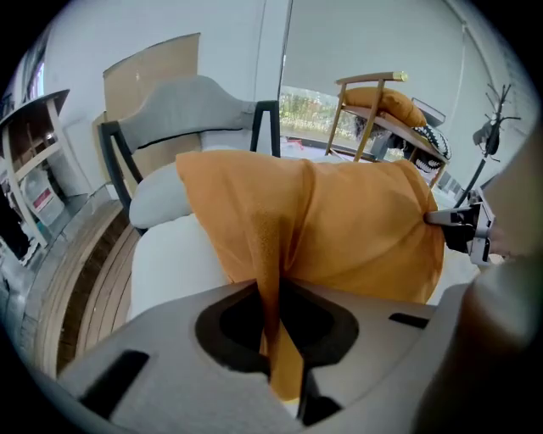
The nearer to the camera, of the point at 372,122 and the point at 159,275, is the point at 159,275.
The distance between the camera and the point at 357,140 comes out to 60.2 cm.
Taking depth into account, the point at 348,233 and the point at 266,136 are 57.9 cm apart.
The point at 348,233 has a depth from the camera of 10.5 cm.
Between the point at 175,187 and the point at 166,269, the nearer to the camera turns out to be the point at 166,269.
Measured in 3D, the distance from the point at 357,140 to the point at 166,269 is 97.4 cm.
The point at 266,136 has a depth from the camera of 52.8 cm.
